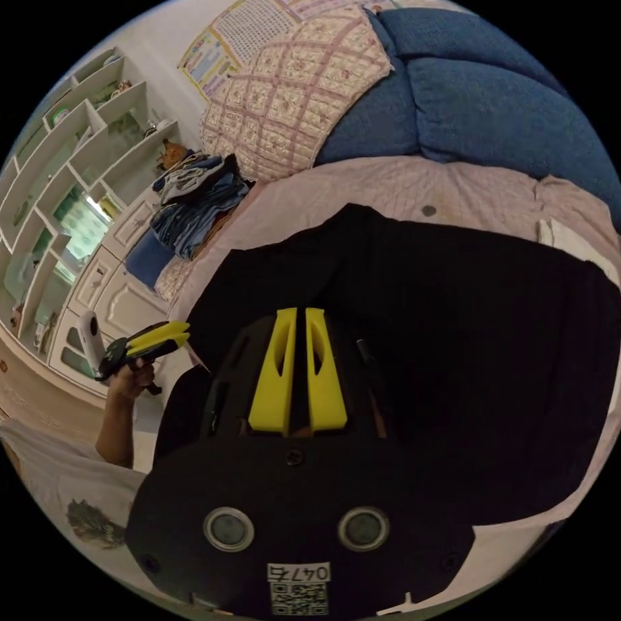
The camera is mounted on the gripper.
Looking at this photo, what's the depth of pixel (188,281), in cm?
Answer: roughly 96.6 centimeters
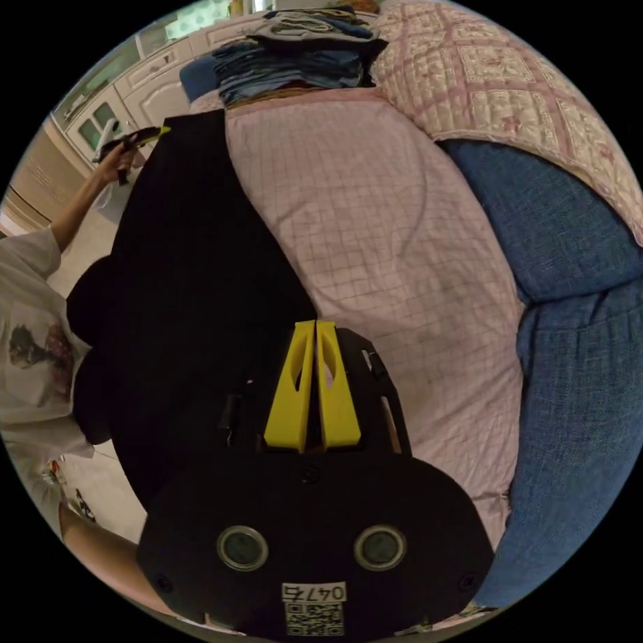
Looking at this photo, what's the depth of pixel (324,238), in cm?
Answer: roughly 35.0 centimeters
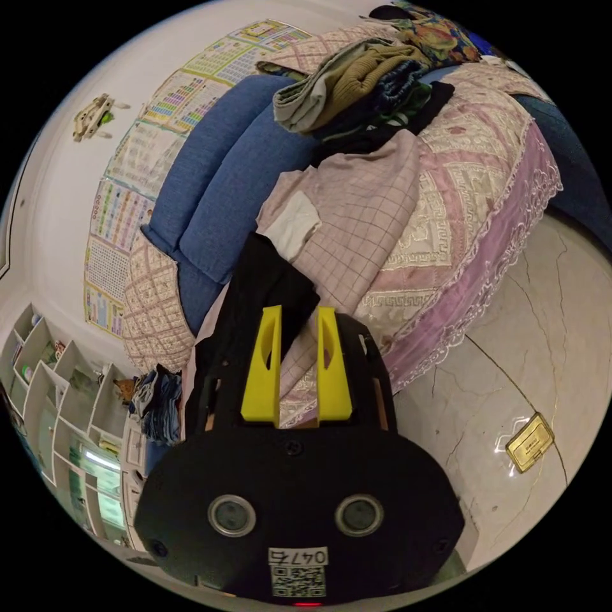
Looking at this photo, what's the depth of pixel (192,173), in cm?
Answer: roughly 84.6 centimeters
